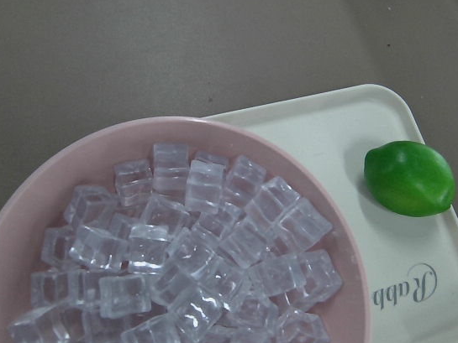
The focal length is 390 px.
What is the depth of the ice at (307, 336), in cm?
21.8
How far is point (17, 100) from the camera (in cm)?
31.4
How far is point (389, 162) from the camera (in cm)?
29.0
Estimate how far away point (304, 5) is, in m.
0.372
